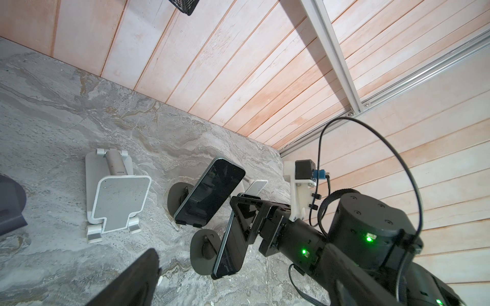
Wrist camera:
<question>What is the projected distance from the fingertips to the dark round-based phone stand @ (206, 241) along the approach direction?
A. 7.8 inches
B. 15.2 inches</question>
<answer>A.</answer>
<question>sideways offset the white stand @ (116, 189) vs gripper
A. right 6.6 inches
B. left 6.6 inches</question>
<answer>B.</answer>
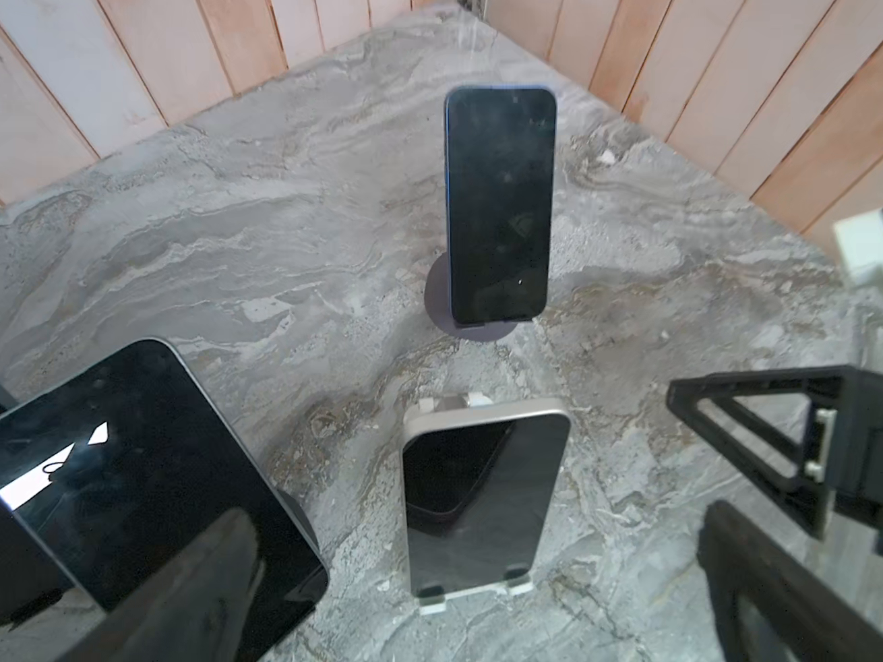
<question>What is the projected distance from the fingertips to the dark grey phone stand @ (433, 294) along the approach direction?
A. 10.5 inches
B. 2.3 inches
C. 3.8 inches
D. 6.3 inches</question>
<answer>A.</answer>
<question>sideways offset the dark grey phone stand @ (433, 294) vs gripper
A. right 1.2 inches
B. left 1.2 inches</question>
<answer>B.</answer>
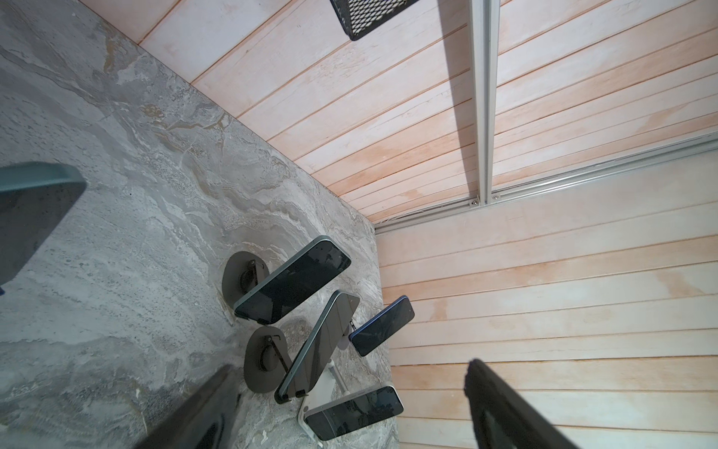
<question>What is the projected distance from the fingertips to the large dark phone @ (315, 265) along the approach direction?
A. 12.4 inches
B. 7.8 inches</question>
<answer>B.</answer>
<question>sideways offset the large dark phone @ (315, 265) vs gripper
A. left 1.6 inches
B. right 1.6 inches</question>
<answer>A.</answer>
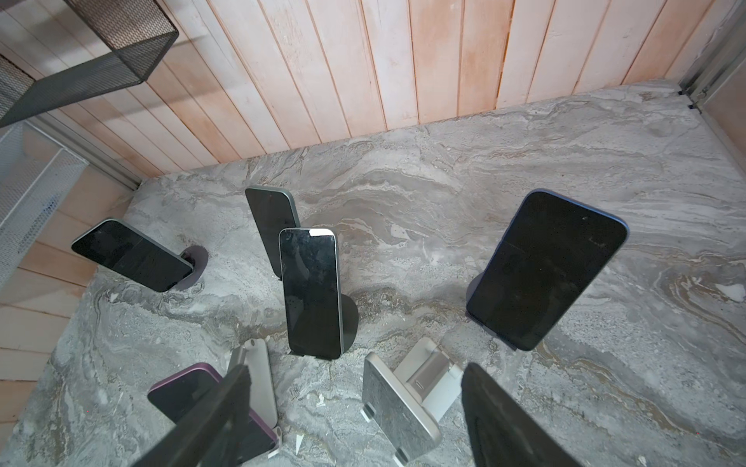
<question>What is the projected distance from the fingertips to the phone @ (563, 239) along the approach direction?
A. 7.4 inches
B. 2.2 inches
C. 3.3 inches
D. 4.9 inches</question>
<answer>D.</answer>
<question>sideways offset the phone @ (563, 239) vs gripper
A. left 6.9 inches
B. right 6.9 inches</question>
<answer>B.</answer>
